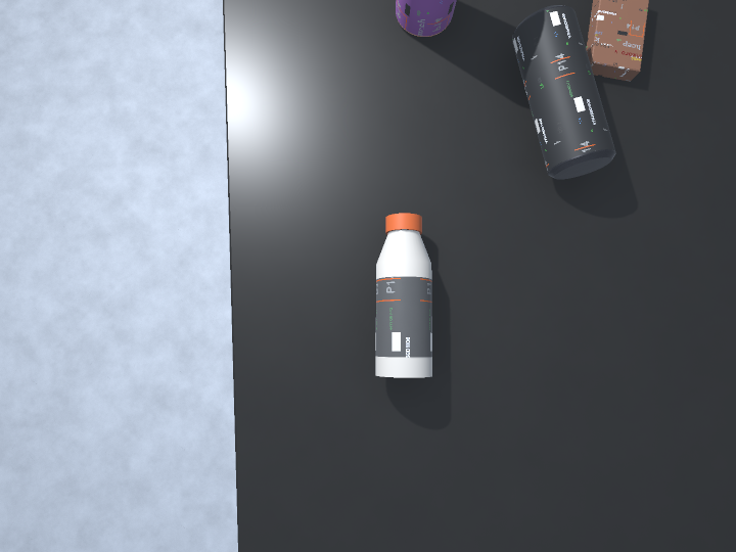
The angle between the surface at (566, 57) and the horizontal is 4 degrees.
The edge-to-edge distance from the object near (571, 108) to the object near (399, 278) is 11.4 cm.
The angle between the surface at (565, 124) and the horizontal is 34 degrees.
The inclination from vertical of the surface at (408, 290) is 86 degrees.
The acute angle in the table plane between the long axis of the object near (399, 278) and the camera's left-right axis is 89 degrees.
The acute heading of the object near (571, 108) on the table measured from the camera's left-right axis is 78 degrees.
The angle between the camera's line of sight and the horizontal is 82 degrees.
